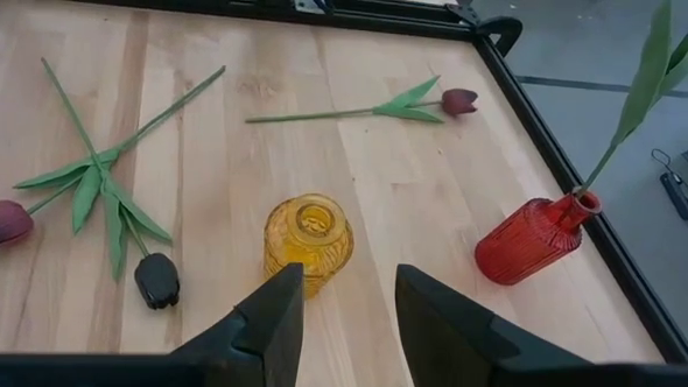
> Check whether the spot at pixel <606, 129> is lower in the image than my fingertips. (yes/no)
No.
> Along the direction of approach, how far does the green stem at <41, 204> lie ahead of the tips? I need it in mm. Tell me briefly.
Approx. 226 mm.
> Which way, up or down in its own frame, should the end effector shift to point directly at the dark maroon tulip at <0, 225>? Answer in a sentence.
Shift down.
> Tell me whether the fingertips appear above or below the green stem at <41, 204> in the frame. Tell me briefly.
In the frame, the fingertips are below the green stem at <41, 204>.
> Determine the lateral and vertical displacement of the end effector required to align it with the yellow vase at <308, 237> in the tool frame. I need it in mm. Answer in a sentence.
Move 17 mm to the left and 59 mm down.
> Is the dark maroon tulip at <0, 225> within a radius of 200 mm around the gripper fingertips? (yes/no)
No.
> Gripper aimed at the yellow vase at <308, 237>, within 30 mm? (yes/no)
No.
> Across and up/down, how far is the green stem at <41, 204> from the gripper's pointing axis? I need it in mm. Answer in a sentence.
The sideways and vertical offset from the gripper's axis to the green stem at <41, 204> is 263 mm to the left and 58 mm down.
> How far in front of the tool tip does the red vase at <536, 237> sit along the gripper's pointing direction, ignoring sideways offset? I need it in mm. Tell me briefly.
Roughly 227 mm.
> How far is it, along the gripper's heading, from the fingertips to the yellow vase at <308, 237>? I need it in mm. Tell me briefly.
158 mm or so.
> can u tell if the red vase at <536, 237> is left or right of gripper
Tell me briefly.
right
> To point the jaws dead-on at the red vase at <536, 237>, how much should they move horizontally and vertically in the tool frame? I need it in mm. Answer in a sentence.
To center the red vase at <536, 237> on the tool axis, the gripper moves 196 mm to the right and 91 mm down.
